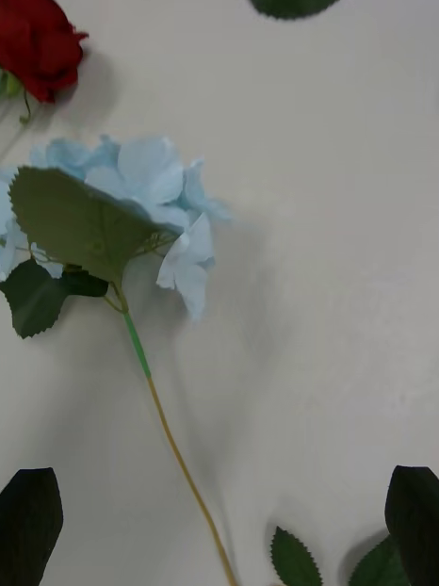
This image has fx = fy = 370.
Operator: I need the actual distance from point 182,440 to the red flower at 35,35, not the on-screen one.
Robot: roughly 302mm
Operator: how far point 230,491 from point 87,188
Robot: roughly 209mm
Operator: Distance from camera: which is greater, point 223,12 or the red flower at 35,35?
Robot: point 223,12
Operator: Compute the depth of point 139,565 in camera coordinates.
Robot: roughly 250mm
